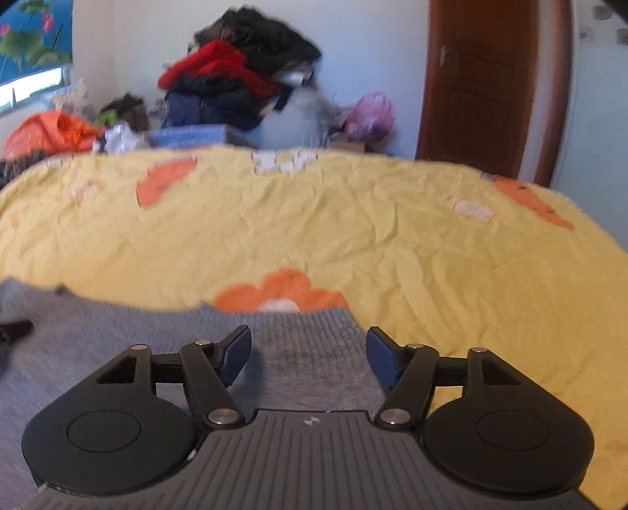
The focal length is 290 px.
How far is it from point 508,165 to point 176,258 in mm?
2400

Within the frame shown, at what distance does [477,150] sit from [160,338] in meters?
2.294

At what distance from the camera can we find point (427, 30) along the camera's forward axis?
4.627 feet

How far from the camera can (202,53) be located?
114.9 cm

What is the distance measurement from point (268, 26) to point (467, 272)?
1.794m

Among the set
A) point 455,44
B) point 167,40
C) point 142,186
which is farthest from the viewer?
point 167,40

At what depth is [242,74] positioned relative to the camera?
4.135 feet

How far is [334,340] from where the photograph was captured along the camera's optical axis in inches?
6.22

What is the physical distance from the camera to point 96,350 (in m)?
0.153

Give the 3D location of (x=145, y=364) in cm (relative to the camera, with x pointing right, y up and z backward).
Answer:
(-4.9, -3.0, -7.3)

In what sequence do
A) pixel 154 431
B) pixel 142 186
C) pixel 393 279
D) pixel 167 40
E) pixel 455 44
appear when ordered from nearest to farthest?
pixel 154 431, pixel 393 279, pixel 142 186, pixel 455 44, pixel 167 40

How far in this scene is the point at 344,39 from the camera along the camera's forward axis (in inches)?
61.60

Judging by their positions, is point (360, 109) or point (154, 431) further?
point (360, 109)

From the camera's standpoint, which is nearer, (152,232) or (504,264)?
(504,264)

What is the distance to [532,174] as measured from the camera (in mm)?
1686

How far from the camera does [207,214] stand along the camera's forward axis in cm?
30.9

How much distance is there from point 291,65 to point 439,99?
1.022 meters

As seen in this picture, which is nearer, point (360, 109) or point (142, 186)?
point (142, 186)

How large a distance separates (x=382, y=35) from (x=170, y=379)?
7.179 feet

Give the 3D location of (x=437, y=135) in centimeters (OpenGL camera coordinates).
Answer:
(90.2, 90.5, -180.9)

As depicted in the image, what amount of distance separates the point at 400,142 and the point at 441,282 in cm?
201.3

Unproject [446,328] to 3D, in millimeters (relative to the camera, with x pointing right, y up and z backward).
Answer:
(92, -46, -181)

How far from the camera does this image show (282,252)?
25.5 centimetres
